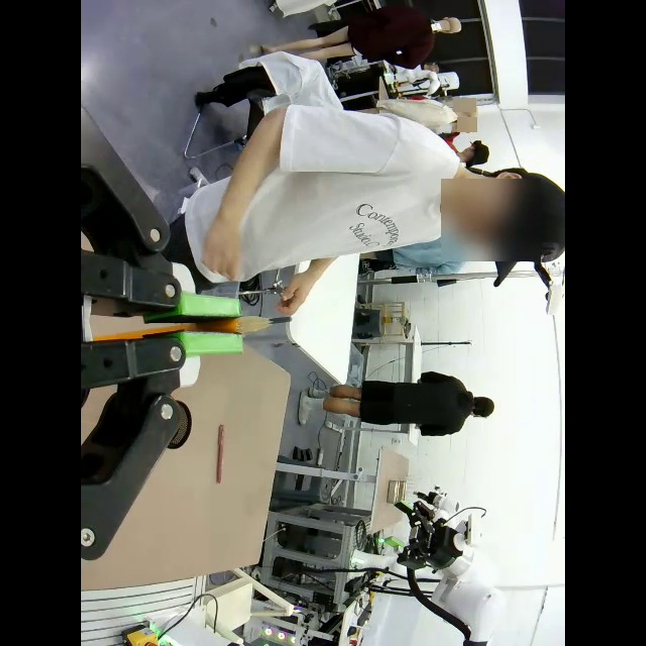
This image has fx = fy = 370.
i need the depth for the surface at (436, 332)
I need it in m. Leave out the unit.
4.46

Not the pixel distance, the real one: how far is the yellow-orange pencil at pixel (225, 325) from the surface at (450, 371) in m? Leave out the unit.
4.41

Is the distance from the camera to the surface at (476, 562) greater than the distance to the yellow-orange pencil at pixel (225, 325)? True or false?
True.

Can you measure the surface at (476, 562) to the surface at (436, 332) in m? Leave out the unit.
4.04

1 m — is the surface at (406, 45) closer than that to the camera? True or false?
False.

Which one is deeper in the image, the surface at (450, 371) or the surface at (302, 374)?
surface at (450, 371)

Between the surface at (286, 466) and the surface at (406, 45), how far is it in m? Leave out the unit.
3.42

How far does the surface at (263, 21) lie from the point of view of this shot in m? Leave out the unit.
2.65

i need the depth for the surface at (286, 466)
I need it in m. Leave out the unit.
2.58

